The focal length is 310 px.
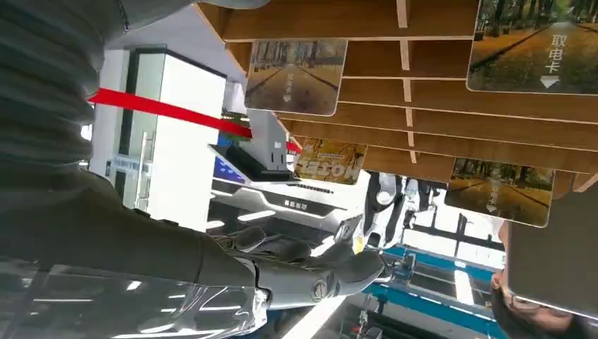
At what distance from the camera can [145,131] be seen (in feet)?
10.073

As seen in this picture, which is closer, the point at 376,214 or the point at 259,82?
the point at 259,82

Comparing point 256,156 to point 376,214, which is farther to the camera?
point 376,214

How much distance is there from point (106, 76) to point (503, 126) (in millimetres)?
3734

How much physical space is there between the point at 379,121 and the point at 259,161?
1.294 metres

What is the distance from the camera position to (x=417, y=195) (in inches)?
168.91

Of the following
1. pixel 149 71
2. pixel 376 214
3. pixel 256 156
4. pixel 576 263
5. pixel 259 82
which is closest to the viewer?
pixel 259 82

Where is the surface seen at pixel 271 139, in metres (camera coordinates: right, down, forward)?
(-0.134, -0.155, 1.470)

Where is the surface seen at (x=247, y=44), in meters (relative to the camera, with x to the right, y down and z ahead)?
(-0.032, -0.078, 0.187)

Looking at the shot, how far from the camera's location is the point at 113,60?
10.090 ft

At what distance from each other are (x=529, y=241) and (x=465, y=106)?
0.129 m

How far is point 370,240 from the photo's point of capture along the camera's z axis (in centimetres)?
196.6

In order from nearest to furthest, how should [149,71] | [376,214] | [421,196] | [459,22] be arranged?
1. [459,22]
2. [376,214]
3. [149,71]
4. [421,196]

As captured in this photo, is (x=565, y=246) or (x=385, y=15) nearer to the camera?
(x=385, y=15)

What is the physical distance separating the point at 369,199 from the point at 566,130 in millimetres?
1920

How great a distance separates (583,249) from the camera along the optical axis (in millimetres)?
206

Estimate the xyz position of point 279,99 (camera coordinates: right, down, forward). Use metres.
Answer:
(-0.010, -0.036, 0.153)

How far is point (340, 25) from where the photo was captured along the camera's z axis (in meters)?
0.144

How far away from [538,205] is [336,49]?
0.147m

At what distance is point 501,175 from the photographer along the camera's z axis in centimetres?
19.0

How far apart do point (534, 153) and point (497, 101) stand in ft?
0.189

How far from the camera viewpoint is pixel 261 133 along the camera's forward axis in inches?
57.10

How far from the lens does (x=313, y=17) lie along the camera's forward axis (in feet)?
0.497
